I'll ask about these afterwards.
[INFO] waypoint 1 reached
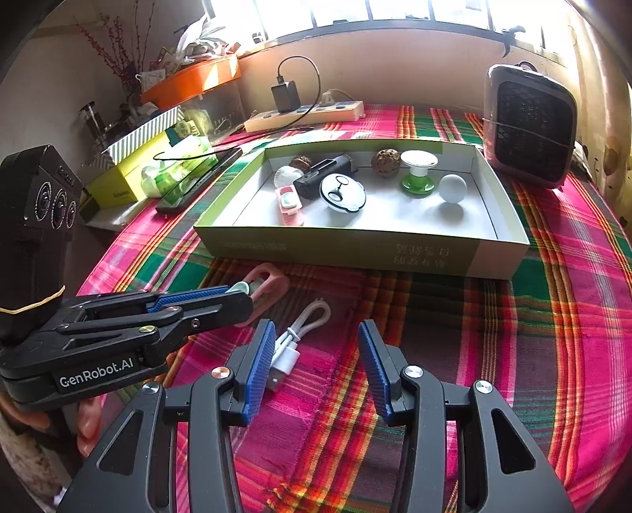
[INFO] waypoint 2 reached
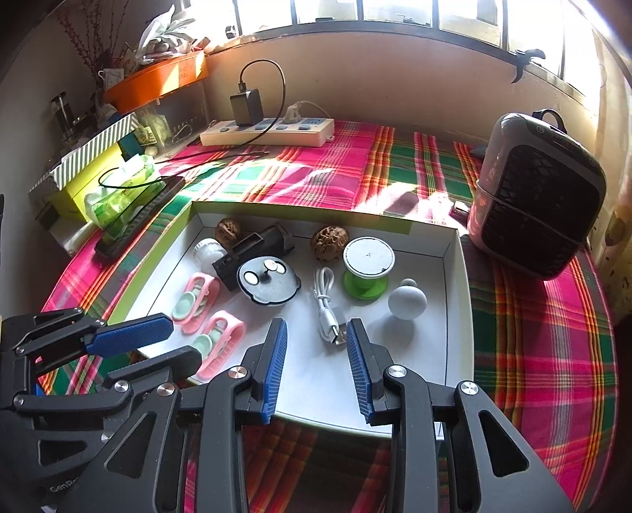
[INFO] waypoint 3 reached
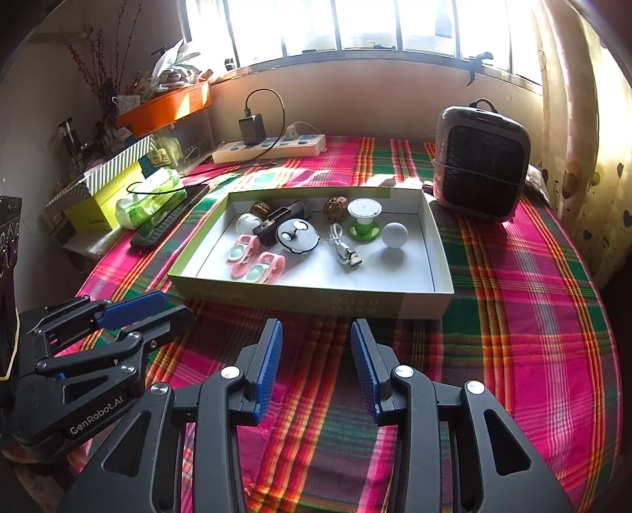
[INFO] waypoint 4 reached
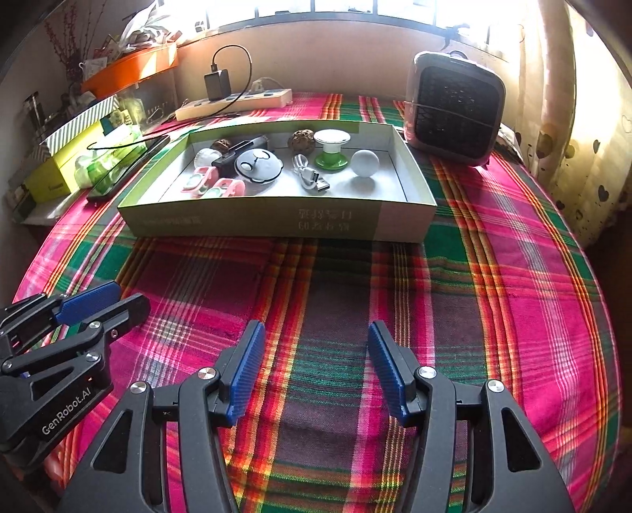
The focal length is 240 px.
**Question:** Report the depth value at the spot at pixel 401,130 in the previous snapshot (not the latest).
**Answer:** 486 mm.

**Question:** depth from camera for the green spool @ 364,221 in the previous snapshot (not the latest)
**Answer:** 237 mm.

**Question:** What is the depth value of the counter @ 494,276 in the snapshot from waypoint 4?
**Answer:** 144 mm.

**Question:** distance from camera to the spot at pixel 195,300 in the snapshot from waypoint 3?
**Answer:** 219 mm.

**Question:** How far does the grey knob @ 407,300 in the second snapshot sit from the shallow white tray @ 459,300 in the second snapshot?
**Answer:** 37 mm.

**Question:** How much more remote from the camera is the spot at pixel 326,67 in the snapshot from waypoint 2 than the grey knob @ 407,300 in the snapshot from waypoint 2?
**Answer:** 222 mm.

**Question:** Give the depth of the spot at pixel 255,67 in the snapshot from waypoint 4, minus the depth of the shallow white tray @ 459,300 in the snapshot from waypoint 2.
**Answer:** 303 mm.

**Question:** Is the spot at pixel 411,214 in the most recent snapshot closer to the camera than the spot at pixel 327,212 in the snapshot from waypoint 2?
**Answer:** Yes.

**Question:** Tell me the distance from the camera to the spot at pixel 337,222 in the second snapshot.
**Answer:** 188 mm.

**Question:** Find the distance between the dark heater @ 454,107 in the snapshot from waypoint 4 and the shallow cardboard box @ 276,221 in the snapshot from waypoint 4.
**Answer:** 230 mm.

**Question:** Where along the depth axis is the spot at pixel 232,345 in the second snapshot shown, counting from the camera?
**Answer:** 150 mm.

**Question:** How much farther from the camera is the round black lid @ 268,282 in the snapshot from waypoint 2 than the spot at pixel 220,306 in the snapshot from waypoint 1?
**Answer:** 42 mm.

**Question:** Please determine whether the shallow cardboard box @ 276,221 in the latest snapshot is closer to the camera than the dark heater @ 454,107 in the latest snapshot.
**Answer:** Yes.

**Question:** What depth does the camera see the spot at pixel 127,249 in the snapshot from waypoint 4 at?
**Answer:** 169 mm.

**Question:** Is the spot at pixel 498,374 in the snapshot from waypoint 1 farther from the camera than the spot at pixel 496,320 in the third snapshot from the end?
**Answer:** No.

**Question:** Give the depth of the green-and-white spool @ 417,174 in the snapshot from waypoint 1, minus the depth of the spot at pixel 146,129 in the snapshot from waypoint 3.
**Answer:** -233 mm.

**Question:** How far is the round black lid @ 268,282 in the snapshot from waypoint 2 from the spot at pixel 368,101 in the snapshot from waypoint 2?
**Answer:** 427 mm.

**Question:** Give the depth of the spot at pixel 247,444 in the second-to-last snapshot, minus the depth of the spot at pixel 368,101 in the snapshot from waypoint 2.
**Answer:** -266 mm.

